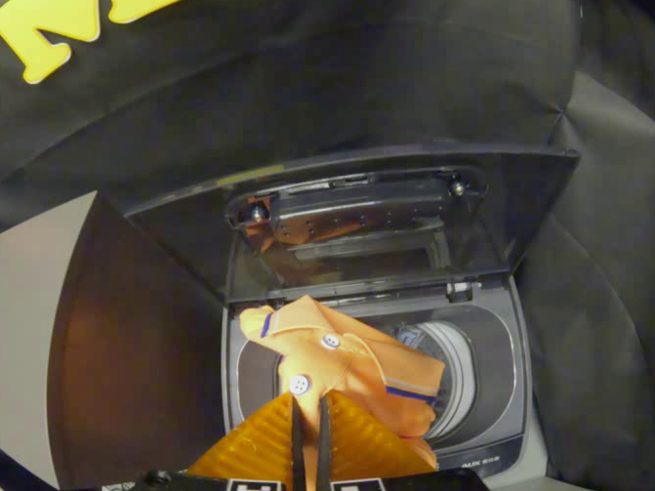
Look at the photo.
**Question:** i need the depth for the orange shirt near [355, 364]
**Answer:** It's roughly 14.7cm from the lens.

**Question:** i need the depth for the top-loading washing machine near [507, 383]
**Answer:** It's roughly 29.9cm from the lens.

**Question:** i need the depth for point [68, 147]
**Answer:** It's roughly 45.2cm from the lens.

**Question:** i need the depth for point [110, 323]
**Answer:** It's roughly 22.5cm from the lens.

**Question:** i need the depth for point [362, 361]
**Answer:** It's roughly 14.9cm from the lens.

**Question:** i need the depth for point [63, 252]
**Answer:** It's roughly 20.2cm from the lens.

